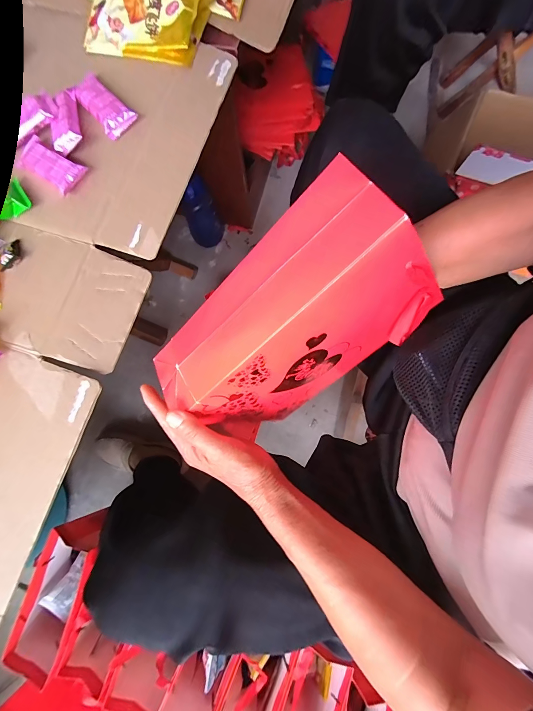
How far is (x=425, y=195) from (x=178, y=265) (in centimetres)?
63.2

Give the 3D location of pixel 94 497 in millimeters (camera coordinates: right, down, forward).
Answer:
(-420, 346, 752)

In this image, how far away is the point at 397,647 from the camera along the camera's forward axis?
0.233m

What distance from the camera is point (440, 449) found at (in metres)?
0.291

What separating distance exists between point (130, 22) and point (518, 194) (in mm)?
522

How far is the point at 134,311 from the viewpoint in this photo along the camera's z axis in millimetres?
374

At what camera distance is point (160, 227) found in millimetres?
376

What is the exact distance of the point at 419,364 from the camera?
1.045 feet

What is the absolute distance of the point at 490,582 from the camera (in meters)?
0.185

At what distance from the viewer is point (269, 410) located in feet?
1.215

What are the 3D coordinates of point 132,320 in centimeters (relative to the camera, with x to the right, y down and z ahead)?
(-16.3, -4.3, 37.3)

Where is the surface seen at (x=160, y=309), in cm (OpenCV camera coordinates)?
(-29.6, -12.7, 85.6)

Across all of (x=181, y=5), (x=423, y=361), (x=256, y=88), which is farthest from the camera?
(x=256, y=88)

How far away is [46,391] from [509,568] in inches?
16.39

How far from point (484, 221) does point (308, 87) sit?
740 millimetres

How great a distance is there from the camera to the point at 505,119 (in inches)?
25.68

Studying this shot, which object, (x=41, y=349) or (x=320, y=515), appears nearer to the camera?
(x=320, y=515)

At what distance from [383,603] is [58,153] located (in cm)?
58.5

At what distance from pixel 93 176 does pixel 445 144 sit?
797 mm

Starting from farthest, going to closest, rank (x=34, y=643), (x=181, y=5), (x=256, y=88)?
(x=256, y=88), (x=34, y=643), (x=181, y=5)

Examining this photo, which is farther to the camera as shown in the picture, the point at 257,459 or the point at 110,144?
the point at 110,144

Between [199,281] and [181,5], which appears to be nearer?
[181,5]

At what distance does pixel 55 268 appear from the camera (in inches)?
14.04
